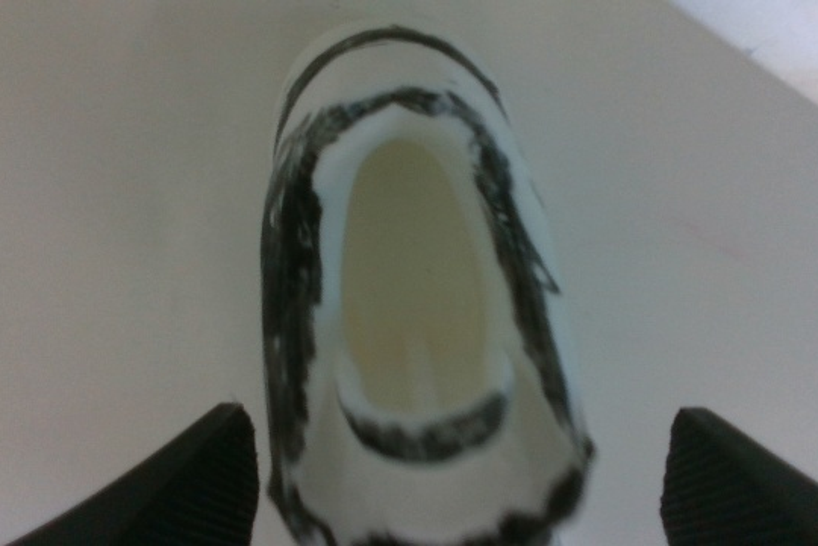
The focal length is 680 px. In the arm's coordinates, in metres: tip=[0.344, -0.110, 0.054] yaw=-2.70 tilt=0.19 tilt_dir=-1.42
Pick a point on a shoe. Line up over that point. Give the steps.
Shoe: pixel (418, 288)
Spot straight below the gripper: (457, 461)
Gap right in the picture: about -0.005 m
Gap up in the picture: about 0.022 m
Picture right, in the arm's axes = (cos(yaw), sin(yaw)) = (cos(-2.70), sin(-2.70)) = (-0.904, -0.427)
Picture up, in the arm's axes = (-sin(yaw), cos(yaw)) = (0.427, -0.904)
Move = gap right * picture right + gap up * picture up = -0.005 * (-0.904, -0.427) + 0.022 * (0.427, -0.904) = (0.014, -0.018) m
Goal = tip + move = (0.344, -0.110) + (0.014, -0.018) = (0.358, -0.128) m
Distance to move = sqrt(0.014^2 + (-0.018)^2) = 0.023 m
Lined up already (within 0.02 m)? 0.023 >= 0.02, so no
